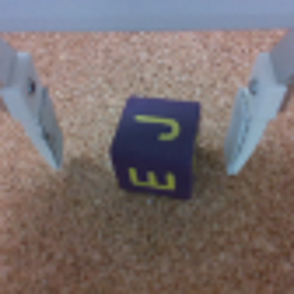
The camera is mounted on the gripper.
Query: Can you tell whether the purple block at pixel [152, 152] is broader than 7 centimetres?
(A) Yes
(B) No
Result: (B)
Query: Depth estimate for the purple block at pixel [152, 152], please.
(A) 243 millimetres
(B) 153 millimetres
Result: (B)
